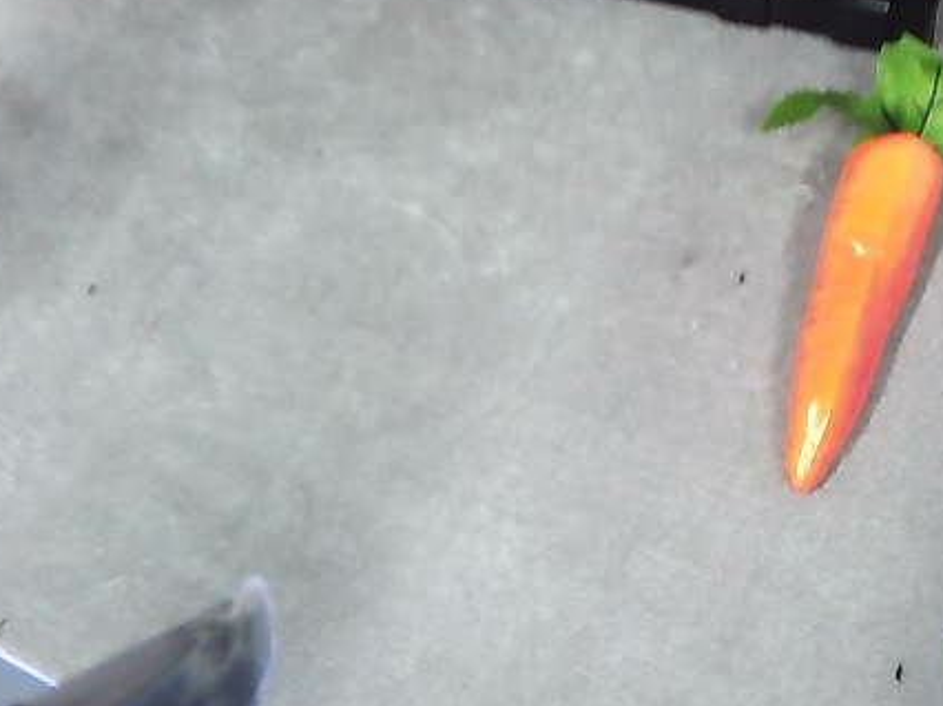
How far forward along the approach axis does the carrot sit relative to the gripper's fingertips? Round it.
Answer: About 29 centimeters.
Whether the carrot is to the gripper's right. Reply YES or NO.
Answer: YES
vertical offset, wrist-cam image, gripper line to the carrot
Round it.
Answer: Jog 5 centimeters up.
